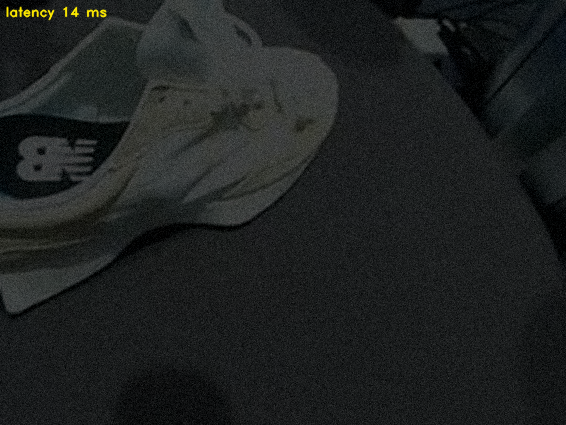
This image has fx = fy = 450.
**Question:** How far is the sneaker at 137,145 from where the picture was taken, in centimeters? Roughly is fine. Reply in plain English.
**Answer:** I'd say 20 centimeters.

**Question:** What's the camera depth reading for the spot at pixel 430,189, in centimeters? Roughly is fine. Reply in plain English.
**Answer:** Roughly 38 centimeters from the viewpoint.

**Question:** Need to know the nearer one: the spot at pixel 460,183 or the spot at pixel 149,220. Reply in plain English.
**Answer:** It looks like the spot at pixel 149,220 is nearer.

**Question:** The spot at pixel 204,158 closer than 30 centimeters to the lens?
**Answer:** yes

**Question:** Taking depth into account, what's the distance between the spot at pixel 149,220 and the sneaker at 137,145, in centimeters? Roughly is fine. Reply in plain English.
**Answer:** It comes to 6 centimeters.

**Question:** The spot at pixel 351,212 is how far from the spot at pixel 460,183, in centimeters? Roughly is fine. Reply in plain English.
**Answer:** Around 13 centimeters.

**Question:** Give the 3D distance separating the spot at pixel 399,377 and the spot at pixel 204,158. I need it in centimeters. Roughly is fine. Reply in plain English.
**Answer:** Somewhere around 19 centimeters.

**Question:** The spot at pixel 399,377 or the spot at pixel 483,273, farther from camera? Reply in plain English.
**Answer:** The spot at pixel 483,273.

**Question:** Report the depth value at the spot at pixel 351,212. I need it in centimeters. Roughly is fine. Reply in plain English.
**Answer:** Somewhere near 34 centimeters.

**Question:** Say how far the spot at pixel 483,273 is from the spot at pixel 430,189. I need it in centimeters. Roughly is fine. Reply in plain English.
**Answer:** That's roughly 8 centimeters.

